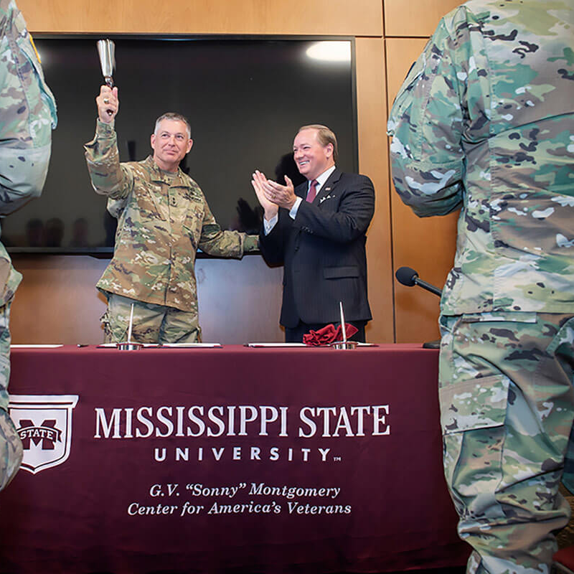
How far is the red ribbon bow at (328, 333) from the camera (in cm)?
179.6
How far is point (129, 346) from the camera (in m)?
1.62
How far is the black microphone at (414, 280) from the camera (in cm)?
176.8
